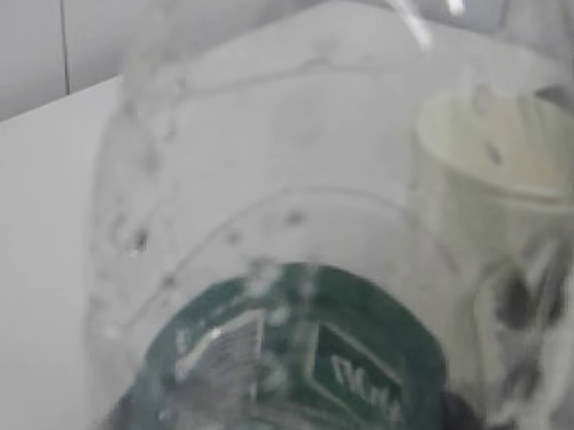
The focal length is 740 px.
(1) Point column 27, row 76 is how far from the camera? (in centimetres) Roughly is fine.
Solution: 50 cm
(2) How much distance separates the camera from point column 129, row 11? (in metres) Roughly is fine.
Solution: 0.55 m
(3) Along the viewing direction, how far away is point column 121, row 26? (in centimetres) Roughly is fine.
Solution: 55 cm
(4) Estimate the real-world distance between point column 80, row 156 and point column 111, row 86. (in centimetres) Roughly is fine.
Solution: 12 cm
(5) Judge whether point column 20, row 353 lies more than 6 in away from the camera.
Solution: yes
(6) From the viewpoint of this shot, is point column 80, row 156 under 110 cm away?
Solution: yes
